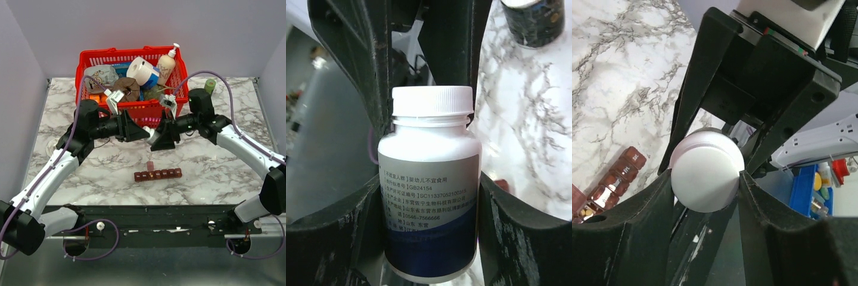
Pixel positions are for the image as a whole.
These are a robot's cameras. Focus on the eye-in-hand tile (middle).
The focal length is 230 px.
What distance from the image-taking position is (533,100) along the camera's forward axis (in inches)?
15.84

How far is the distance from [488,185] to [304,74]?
273.3 centimetres

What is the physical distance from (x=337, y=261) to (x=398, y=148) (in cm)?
4.5

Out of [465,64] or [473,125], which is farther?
[473,125]

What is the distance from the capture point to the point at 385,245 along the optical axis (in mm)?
118

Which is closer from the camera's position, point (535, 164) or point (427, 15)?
point (427, 15)

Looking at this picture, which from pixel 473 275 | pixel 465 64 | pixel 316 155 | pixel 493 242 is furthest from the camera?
pixel 316 155

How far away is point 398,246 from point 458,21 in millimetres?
114

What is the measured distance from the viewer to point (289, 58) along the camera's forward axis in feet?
7.514

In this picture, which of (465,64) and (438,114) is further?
(465,64)

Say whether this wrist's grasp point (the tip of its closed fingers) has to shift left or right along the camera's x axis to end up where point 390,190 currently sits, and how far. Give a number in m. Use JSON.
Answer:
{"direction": "left", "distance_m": 0.019}

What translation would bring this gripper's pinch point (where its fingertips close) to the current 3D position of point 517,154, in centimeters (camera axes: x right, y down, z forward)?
(14.4, -0.1, 22.9)

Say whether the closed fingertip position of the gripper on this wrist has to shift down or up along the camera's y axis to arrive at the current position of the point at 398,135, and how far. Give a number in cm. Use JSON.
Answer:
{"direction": "up", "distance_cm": 2.4}

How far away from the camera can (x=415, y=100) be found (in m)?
0.092

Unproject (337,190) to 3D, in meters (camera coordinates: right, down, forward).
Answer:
(-0.217, 0.114, 0.567)

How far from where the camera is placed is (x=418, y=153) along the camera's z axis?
0.092 m

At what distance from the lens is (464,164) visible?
96mm

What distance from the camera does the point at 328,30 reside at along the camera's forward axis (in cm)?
12.6

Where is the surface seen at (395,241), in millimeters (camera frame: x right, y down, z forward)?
(-15, 45, 107)

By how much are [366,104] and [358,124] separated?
21.51 inches

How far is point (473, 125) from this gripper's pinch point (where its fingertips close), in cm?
31.4

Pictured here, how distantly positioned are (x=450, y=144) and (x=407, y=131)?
19 millimetres

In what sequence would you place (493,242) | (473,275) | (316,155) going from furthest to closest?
(316,155)
(473,275)
(493,242)

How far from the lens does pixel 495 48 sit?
1.643 ft

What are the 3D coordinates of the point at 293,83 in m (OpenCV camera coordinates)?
(-1.307, -0.573, 2.320)

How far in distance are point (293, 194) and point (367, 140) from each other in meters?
0.273

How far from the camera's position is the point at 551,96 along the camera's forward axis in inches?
15.26
